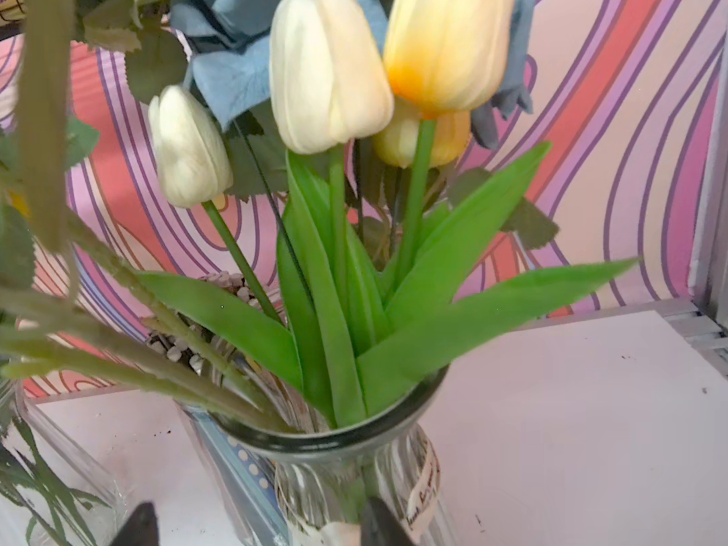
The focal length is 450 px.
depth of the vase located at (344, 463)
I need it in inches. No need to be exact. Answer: It's about 6 in away.
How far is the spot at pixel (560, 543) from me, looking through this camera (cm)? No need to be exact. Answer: It's 33 cm away.
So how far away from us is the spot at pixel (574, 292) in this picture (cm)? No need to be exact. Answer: Around 13 cm.
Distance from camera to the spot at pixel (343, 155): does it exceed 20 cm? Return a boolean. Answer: False
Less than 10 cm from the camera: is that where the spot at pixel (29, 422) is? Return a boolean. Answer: False
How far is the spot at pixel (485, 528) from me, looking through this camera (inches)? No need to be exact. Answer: Approximately 13 in.
